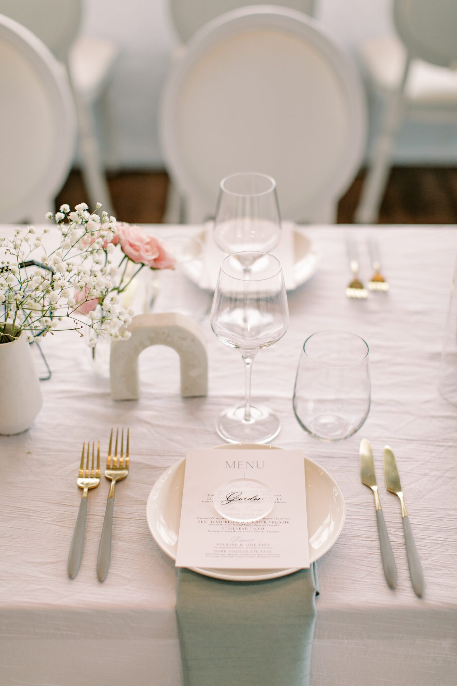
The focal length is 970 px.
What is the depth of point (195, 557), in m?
0.96
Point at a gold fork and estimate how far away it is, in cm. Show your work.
Pixel: (114, 477)
Endpoints: (100, 579), (123, 429)
Size in pixels = √((123 − 100)² + (579 − 429)²) = 152 px
Real size ≈ 16.0 cm
Distance = focal length × real size / size in pixels = 970 × 16.0 / 152 = 102.1 cm
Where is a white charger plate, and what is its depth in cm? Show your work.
Pixel: (316, 510)
Endpoints: (146, 515), (343, 515)
Size in pixels = 343 − 146 = 197 px
Real size ≈ 20.6 cm
Distance = focal length × real size / size in pixels = 970 × 20.6 / 197 = 101.4 cm
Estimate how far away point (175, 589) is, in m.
0.95
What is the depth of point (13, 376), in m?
1.10
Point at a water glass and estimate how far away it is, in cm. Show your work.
Pixel: (333, 386)
Endpoints: (327, 440), (337, 332)
Size in pixels = √((337 − 327)² + (440 − 332)²) = 108 px
Real size ≈ 12.5 cm
Distance = focal length × real size / size in pixels = 970 × 12.5 / 108 = 112.3 cm
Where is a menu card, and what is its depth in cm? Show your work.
Pixel: (243, 534)
Endpoints: (181, 519), (305, 501)
Size in pixels = √((305 − 181)² + (519 − 501)²) = 125 px
Real size ≈ 12.9 cm
Distance = focal length × real size / size in pixels = 970 × 12.9 / 125 = 100.1 cm
